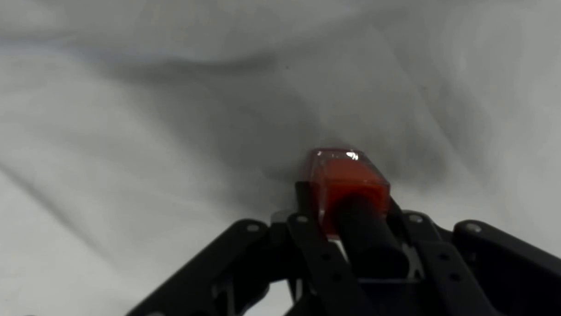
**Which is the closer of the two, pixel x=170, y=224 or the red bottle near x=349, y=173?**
the red bottle near x=349, y=173

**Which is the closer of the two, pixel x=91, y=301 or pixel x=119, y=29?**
pixel x=119, y=29

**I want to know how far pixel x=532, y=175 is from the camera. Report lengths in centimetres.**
17.1 cm

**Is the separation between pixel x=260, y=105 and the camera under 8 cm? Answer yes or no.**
no

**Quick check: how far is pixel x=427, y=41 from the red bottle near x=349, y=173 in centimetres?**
7.0 cm

